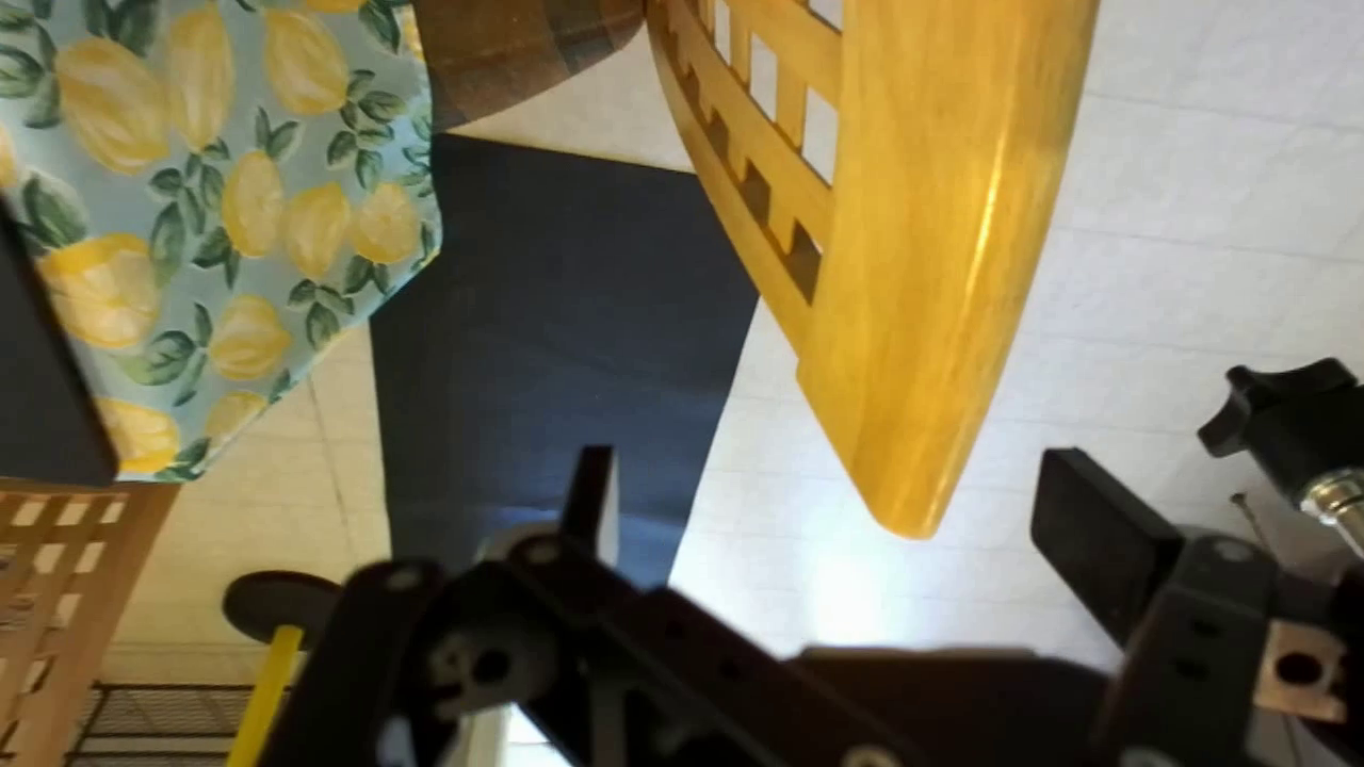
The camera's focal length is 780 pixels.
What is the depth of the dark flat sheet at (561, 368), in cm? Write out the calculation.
Physical size ≈ 69.8 cm
Endpoints: (372, 338), (726, 396)
Size in pixels = sqrt((726 - 372)^2 + (396 - 338)^2) = 359 px
Distance = focal length * physical size / size in pixels = 780 * 69.8 / 359 = 151.7 cm
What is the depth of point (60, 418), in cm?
51.0
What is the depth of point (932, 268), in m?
0.25
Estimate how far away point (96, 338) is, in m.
0.49
